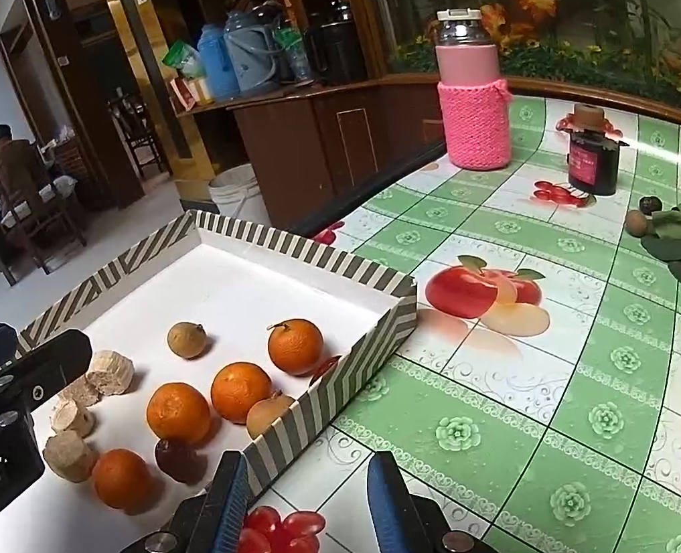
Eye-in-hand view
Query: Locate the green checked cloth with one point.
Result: column 598, row 420
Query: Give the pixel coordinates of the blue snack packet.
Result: Blue snack packet not found.
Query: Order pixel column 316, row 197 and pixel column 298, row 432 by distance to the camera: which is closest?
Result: Pixel column 298, row 432.
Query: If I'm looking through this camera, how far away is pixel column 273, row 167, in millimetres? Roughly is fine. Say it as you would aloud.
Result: One thousand six hundred sixty-three millimetres.
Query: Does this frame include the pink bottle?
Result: Yes.
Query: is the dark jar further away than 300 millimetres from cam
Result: Yes.
